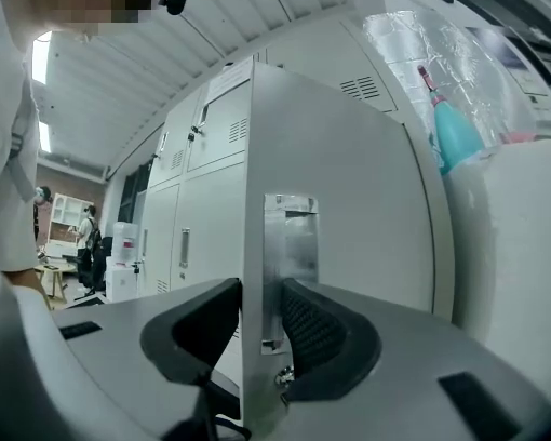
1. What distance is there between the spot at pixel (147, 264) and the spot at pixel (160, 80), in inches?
Approximately 80.0 in
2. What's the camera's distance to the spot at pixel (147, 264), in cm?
Approximately 50.4 cm
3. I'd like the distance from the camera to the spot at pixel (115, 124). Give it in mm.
Approximately 1612 mm
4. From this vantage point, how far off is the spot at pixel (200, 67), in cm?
Approximately 115.0 cm
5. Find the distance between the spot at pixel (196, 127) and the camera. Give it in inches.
Approximately 17.2 in
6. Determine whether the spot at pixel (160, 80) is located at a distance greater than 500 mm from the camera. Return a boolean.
True
